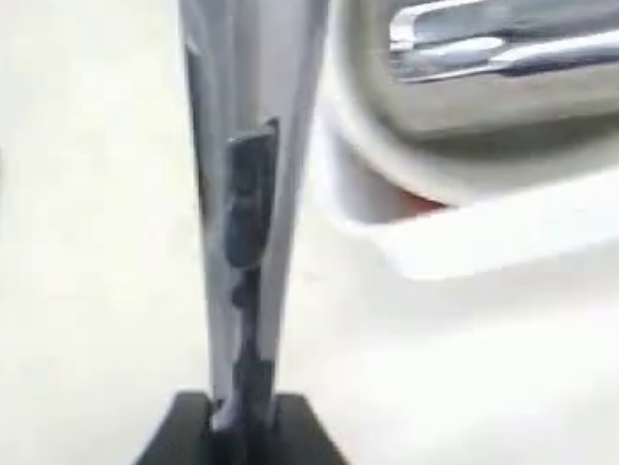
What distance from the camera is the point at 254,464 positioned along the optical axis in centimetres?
9.9

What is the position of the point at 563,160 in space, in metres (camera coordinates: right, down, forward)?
(0.076, -0.022, 0.275)

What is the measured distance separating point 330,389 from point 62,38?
227mm

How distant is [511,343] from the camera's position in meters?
0.33

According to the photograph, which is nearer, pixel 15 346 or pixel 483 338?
pixel 483 338

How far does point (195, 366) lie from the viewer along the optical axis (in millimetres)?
358

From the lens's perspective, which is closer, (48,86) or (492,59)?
(492,59)

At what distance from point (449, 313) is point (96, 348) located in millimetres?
150

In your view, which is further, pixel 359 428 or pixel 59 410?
pixel 59 410

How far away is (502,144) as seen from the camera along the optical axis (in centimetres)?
28.3

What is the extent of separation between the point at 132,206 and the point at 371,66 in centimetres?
16.0

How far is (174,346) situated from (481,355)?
123 mm

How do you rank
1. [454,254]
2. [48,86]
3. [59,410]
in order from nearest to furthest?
[454,254] → [59,410] → [48,86]

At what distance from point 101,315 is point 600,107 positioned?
0.22 meters

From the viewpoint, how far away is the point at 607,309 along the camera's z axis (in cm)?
32.8

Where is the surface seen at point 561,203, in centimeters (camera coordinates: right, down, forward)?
(7.1, -0.8, 25.7)

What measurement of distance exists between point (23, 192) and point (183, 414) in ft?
1.07

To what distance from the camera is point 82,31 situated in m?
0.43

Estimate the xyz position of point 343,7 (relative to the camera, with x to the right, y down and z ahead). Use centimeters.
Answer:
(1.0, -7.1, 28.0)

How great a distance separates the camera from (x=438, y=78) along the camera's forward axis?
0.882 feet

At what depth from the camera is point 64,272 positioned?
1.276 feet

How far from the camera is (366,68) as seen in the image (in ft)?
0.89

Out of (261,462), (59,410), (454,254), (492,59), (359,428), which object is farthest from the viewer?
(59,410)
